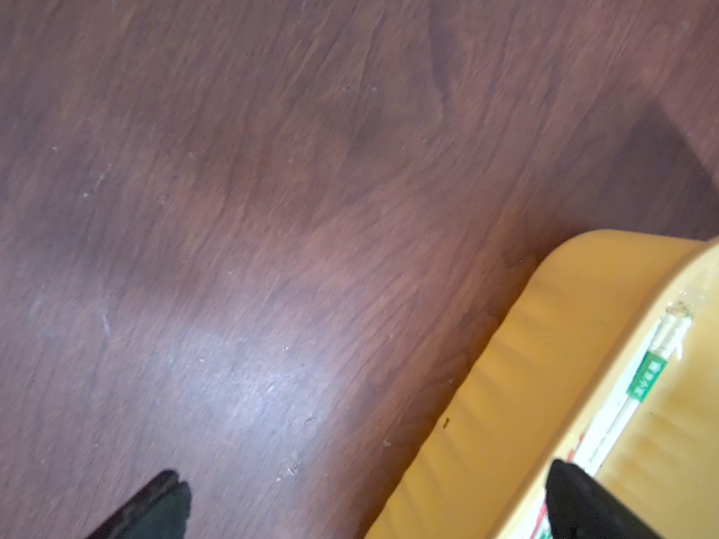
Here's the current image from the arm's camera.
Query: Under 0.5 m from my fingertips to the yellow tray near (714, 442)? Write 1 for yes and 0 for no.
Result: 1
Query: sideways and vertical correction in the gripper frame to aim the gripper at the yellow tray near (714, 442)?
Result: 0.210 m to the right, 0.113 m down
